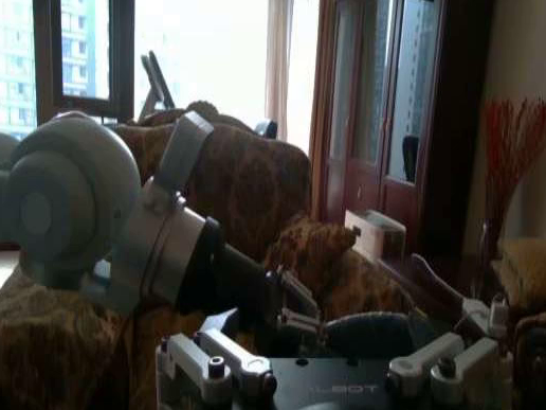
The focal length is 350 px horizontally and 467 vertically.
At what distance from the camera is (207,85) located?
3313mm

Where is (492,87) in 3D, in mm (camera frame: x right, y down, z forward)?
(1469, -591, 2175)

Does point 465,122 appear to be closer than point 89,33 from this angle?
Yes

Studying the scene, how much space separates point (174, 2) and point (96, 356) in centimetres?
283.5

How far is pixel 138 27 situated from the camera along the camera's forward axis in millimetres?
3083

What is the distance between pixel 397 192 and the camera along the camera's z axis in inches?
96.26

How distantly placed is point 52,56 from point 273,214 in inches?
93.18

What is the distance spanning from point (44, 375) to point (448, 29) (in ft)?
7.602

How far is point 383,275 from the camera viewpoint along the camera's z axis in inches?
46.51

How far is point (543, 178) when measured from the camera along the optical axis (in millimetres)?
1854

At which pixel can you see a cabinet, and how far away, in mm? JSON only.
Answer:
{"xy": [404, 95], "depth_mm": 2423}

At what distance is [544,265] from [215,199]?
1455 mm

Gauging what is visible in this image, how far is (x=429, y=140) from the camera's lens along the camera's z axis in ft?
7.060

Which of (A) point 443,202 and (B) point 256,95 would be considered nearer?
(A) point 443,202

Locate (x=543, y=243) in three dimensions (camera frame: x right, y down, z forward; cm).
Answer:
(130.2, 13.8, 154.1)

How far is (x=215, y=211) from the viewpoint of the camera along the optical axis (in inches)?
59.36

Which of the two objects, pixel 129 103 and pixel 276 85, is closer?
pixel 129 103

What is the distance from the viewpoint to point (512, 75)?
2.039m
